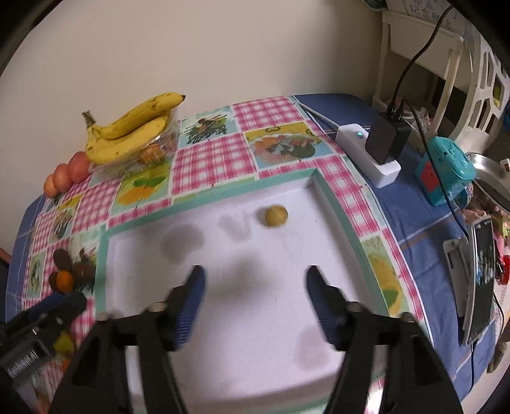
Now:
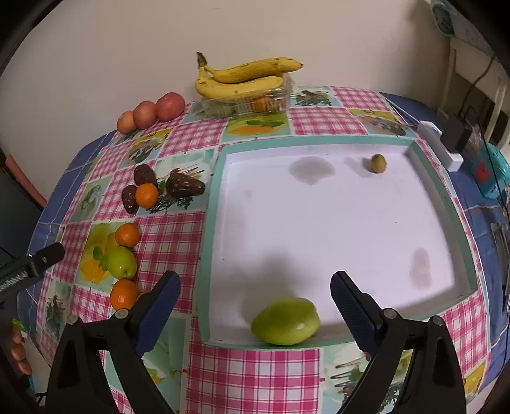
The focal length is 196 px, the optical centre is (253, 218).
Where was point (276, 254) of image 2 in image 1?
hidden
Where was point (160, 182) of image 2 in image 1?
[74, 264]
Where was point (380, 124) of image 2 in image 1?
[280, 148]
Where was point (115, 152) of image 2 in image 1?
[46, 222]
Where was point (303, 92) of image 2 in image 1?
[199, 122]
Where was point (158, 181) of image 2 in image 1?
[73, 262]
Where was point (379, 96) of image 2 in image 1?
[290, 103]
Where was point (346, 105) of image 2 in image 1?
[244, 129]
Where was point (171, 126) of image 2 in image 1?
[82, 190]
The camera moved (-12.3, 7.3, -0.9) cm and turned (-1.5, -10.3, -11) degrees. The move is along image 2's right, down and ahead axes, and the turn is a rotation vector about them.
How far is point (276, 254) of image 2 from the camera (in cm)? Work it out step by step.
Same point in image 1: hidden, so can't triangulate
Depth by eye ≈ 19.0 cm
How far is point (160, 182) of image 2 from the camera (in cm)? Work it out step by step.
Same point in image 1: (74, 264)
Lens distortion: too large to triangulate
Depth by eye ≈ 28.8 cm
